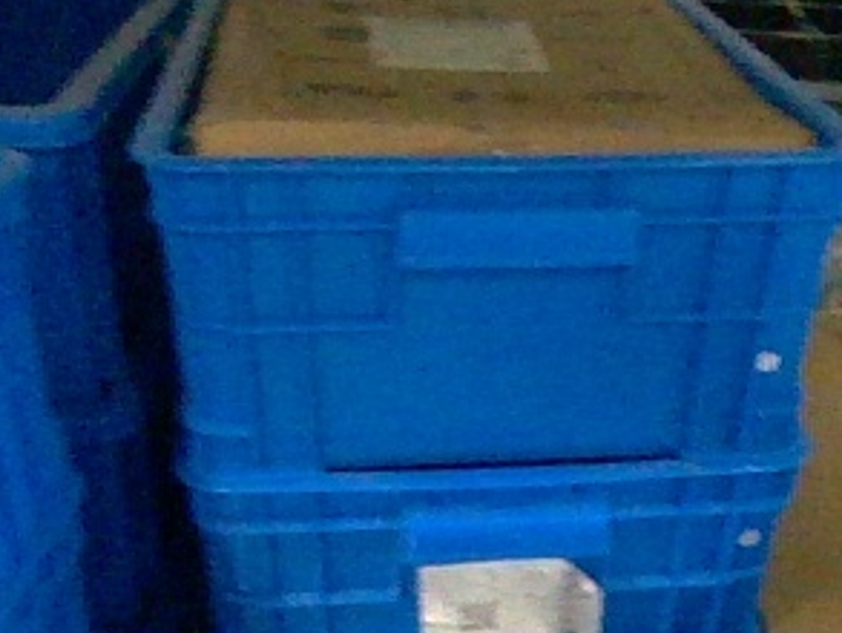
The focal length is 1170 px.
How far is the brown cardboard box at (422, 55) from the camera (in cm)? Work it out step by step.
Real size ≈ 28.3 cm
Edge pixels: (213, 57), (716, 53)
Size in pixels = √((716 - 213)² + (57 - 53)²) = 503 px
Distance from the camera = focal length × real size / size in pixels = 1170 × 28.3 / 503 = 65.8 cm
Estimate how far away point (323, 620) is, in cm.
60.6
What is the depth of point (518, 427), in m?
0.57
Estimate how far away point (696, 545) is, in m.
0.62
